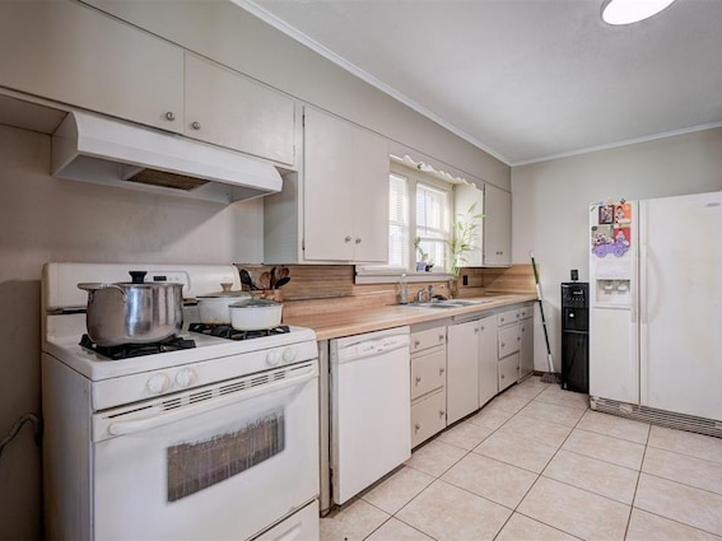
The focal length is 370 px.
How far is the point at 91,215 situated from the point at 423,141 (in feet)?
7.80

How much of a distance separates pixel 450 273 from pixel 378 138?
73.2 inches

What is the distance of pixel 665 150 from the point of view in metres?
3.60

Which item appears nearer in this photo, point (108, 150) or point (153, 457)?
point (153, 457)

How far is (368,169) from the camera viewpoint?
250 centimetres

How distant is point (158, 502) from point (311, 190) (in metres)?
1.56

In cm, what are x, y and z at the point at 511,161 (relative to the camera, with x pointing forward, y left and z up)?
(452, -183, 133)

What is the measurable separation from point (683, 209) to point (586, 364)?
1.61m

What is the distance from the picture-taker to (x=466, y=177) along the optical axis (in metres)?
3.72

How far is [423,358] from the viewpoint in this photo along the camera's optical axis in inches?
96.9

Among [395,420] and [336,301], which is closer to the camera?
[395,420]

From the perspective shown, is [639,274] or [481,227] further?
[481,227]

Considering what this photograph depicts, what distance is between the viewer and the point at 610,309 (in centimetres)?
317

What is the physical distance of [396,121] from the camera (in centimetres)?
278

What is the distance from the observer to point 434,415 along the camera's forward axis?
2574mm

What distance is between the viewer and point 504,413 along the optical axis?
3.15 meters

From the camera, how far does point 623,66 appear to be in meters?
2.40

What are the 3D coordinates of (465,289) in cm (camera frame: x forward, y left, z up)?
(433, -121, -22)

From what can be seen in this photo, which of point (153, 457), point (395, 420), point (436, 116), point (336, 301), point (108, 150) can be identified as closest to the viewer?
point (153, 457)

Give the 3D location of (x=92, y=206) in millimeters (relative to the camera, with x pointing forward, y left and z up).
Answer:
(1615, 1165, 276)

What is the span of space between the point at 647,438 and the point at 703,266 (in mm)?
1341

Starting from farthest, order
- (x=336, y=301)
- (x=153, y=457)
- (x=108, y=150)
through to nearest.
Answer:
(x=336, y=301) > (x=108, y=150) > (x=153, y=457)

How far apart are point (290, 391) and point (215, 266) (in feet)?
2.49
